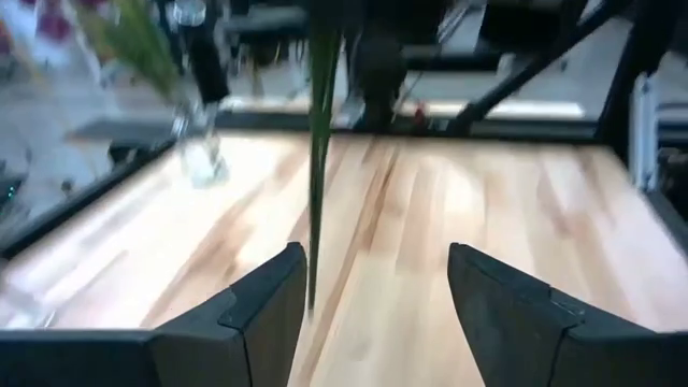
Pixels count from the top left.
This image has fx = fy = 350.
[request] Estimate the distance between the camera and the point at <152, 210>. Answer in cm.
[reply] Close to 48.1cm.
[request] Say the depth of the point at <226, 320>. Answer in cm.
[reply] I'd say 6.1cm.
[request] What depth does the camera see the point at <548, 60> at (cm)?
[reply] Its depth is about 47.5cm.
[request] what's the real distance the point at <548, 60> to the point at <524, 152>
Answer in cm.
[reply] I'd say 13.2cm.
[request] Which one is closer up, the point at <306, 114> or the point at <434, 259>?
[reply] Closer: the point at <434, 259>
[request] Give the depth of the point at <531, 332> relative to the camera. Answer in cm.
[reply] Maybe 6.6cm.
[request] Can you tell how far the point at <524, 152> is from the camera (cm)?
[reply] Roughly 53.4cm from the viewpoint.
